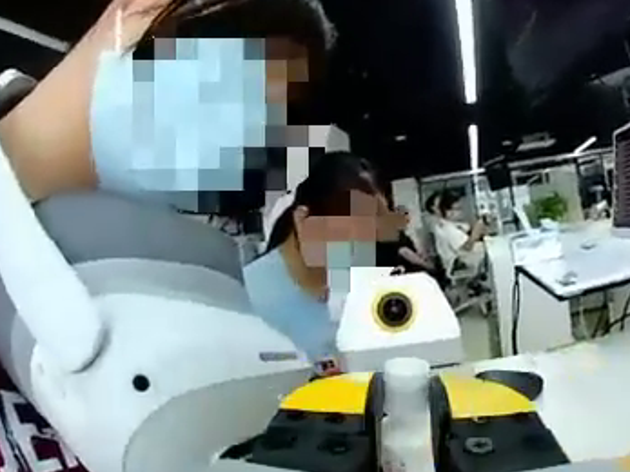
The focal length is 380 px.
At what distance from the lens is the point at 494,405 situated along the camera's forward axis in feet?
0.27

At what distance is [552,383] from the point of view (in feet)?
1.29

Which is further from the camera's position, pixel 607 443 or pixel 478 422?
pixel 607 443

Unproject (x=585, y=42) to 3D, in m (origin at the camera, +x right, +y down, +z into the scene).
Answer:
(0.512, -0.384, 0.541)

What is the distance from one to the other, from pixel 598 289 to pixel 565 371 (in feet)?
0.41

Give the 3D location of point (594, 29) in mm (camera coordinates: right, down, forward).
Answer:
(509, -395, 502)

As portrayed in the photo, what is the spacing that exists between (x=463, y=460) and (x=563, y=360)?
522mm

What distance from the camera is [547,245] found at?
656 mm

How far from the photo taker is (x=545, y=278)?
1.715 feet

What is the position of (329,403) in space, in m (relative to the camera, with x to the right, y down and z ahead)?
(0.002, 0.045, 0.095)

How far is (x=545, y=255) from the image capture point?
651mm

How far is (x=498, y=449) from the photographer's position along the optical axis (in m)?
0.07

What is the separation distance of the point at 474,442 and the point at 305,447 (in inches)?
1.46

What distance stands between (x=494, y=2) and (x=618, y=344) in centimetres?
88.3

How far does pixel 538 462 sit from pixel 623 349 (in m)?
0.54

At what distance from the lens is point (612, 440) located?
0.23m

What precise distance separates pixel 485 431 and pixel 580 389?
1.356ft

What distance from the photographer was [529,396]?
37.0 cm

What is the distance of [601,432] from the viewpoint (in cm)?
25.4
